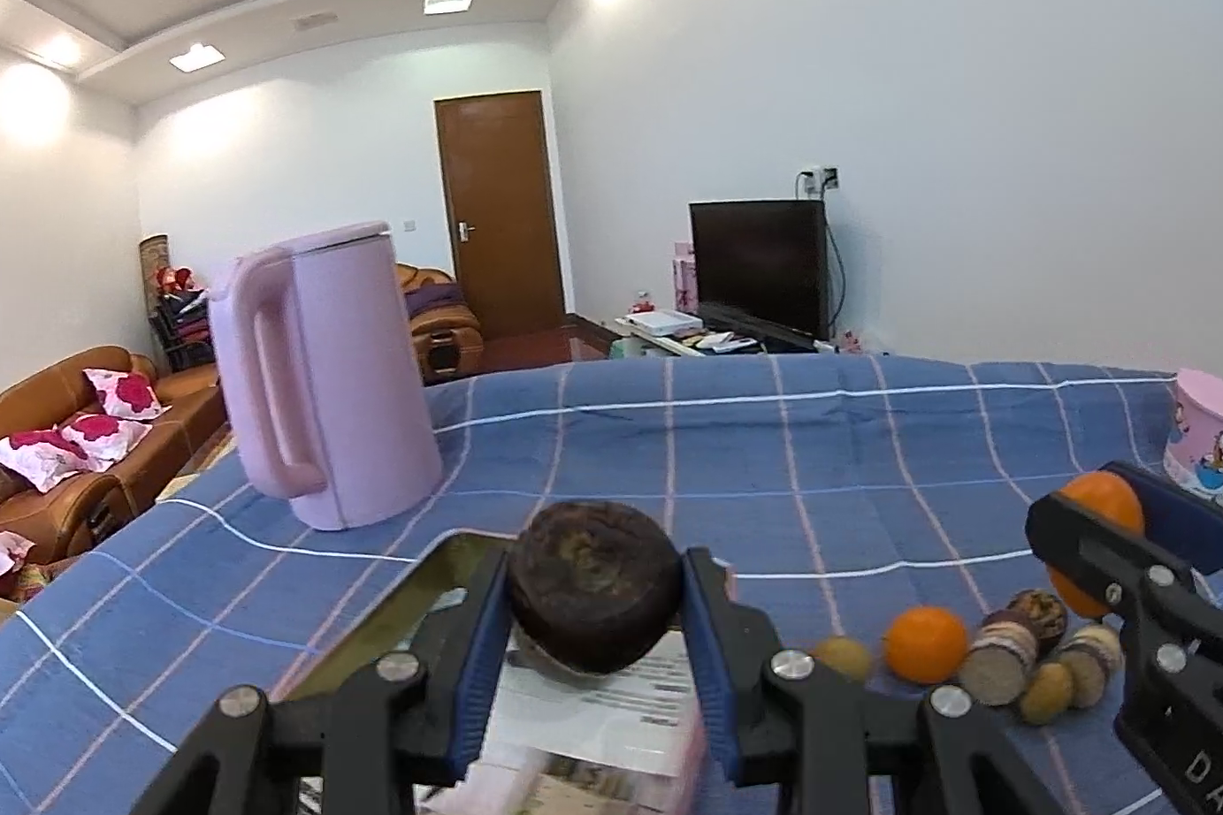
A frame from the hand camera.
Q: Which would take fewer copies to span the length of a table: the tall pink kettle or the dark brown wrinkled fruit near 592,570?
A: the tall pink kettle
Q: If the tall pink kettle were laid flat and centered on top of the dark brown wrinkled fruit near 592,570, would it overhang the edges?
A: yes
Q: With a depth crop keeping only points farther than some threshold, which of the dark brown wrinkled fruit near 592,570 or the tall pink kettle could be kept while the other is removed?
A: the tall pink kettle
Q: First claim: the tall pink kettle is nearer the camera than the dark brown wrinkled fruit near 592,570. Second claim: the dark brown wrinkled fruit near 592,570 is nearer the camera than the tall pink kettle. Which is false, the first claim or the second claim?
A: the first claim
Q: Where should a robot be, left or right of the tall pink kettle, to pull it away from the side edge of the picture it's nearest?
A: right
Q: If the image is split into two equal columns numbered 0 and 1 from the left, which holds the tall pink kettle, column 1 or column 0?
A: column 0
